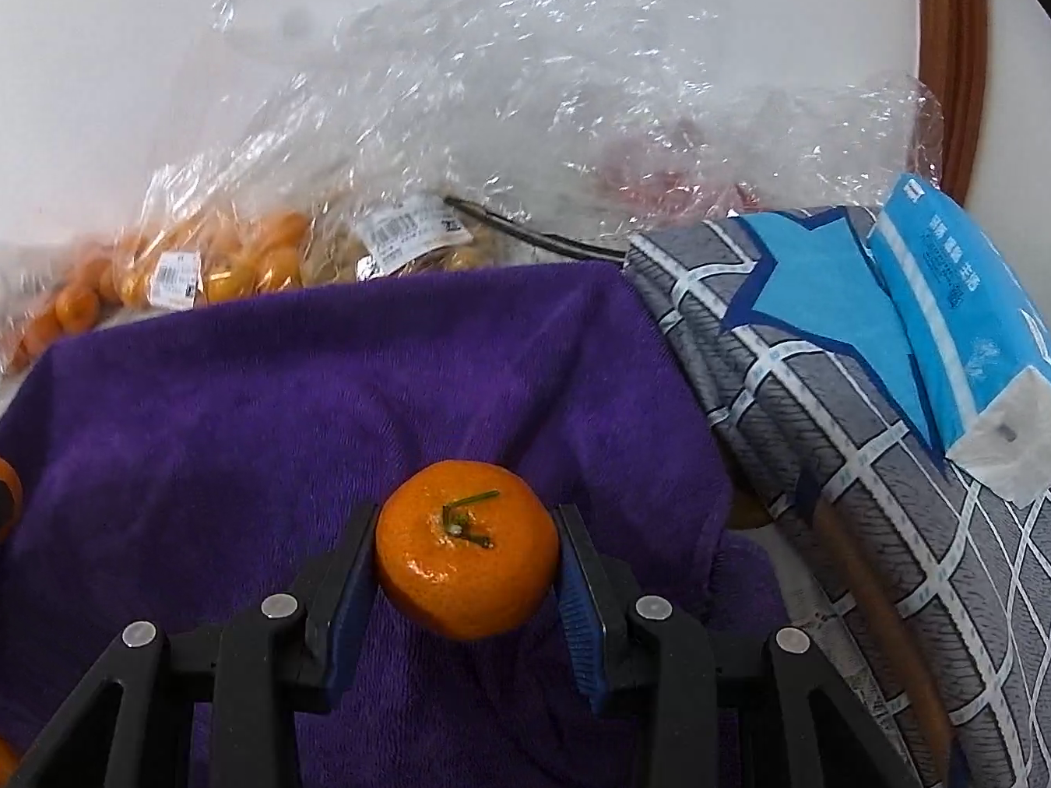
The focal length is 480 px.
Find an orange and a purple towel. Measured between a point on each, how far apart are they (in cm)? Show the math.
Orange: pixel (467, 547), depth ≈ 9.2 cm
Purple towel: pixel (186, 456), depth ≈ 18.2 cm
Gap in the image plane ≈ 12.2 cm
Depth gap = 18.2 - 9.2 = 9.0 cm
Distance = √(gap in the image plane² + depth gap²) = √(12.2² + 9.0²) = 15.2 cm
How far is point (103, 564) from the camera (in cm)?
14.6
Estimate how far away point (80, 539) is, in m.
0.15
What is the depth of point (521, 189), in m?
0.24
